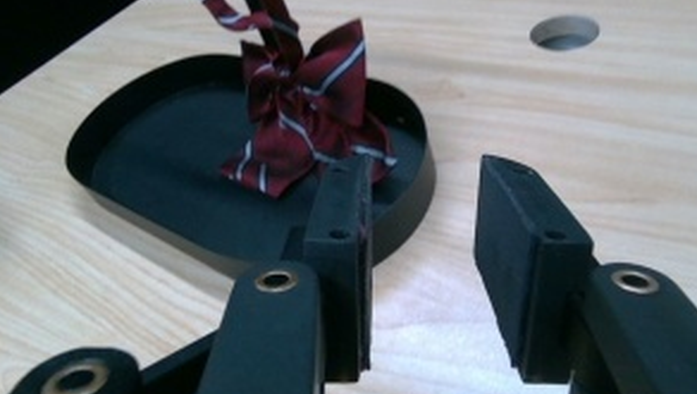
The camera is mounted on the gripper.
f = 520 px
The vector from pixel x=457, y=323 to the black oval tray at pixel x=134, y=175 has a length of 27.5 cm.
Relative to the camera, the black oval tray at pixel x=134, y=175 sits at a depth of 40.2 cm.
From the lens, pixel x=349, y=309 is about 7.6 cm away.
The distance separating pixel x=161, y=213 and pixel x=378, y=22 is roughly 25.2 cm.
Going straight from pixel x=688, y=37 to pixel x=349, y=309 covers 36.8 cm.
